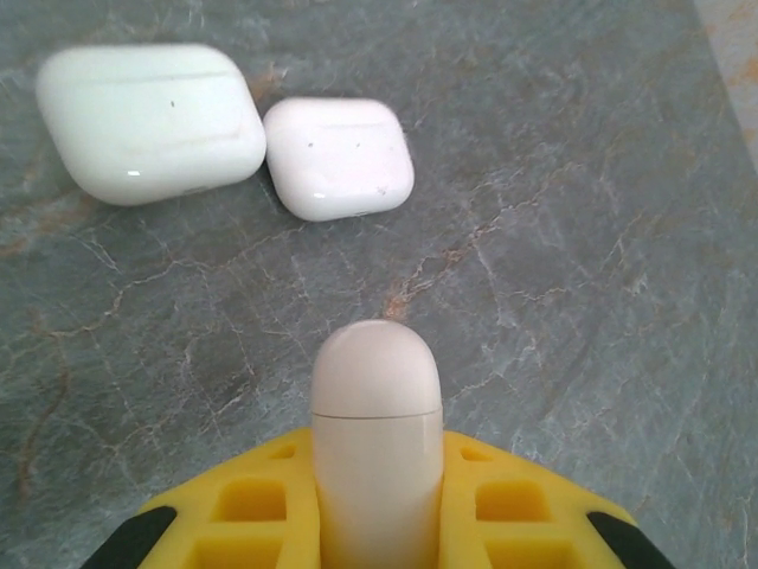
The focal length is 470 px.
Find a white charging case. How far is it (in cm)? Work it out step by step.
Pixel: (151, 123)
Edge pixels: (52, 138), (249, 95)
Size in pixels = sqrt((249 - 52)**2 + (138 - 95)**2) = 202 px
Actual size ~ 5.8 cm
Distance from the camera = focal length * actual size / size in pixels = 470 * 5.8 / 202 = 13.5 cm
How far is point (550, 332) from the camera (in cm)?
24.1
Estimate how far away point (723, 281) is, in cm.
39.0
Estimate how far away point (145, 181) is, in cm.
12.9
